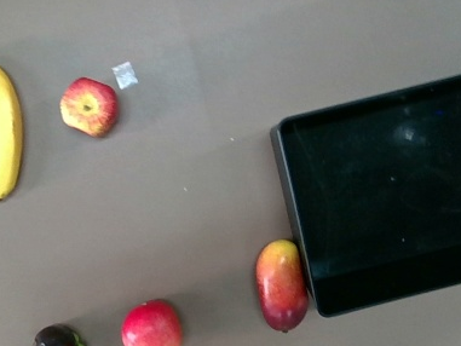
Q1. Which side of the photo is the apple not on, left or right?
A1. Right

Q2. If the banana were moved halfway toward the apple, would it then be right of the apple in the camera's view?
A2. No

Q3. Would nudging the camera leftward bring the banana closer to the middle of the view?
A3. Yes

